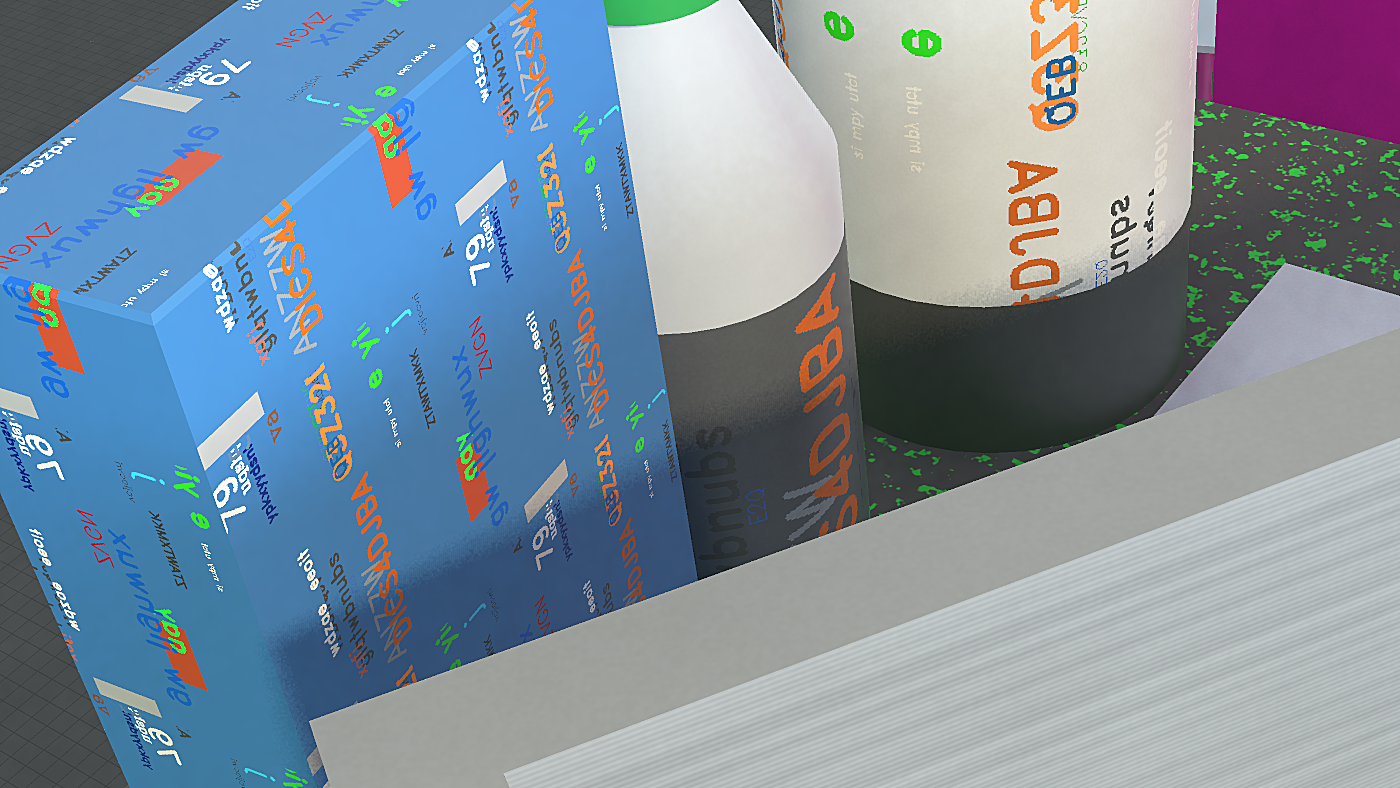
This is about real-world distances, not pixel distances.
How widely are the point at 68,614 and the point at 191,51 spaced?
0.07m

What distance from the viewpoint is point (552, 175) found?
0.888 ft

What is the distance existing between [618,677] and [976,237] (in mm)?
255

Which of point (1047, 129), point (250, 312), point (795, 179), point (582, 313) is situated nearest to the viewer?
point (250, 312)

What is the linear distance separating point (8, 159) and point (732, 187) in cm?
235.3

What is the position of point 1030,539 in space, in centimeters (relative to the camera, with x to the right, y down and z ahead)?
(2.9, 1.3, 17.9)

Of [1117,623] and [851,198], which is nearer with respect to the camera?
[1117,623]

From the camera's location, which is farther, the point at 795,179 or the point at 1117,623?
the point at 795,179

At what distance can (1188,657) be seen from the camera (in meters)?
0.19

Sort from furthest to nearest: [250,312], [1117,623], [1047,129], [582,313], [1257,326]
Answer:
[1257,326], [1047,129], [582,313], [250,312], [1117,623]

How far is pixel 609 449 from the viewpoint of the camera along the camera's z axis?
30.1cm

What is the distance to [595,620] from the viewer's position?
178 mm

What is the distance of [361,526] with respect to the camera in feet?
0.82

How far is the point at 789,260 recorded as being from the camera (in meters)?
0.34

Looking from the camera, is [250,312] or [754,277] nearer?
[250,312]

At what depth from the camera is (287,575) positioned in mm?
239

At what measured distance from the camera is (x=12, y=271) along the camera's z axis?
0.22 m

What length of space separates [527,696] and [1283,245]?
1.198ft

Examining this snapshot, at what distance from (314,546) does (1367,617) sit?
0.12 m

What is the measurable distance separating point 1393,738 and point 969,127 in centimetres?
20.7

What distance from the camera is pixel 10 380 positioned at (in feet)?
0.76

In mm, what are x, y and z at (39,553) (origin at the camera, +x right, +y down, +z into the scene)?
(-82, 20, 253)

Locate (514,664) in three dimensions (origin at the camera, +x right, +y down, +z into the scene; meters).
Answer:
(-0.016, 0.023, 0.175)
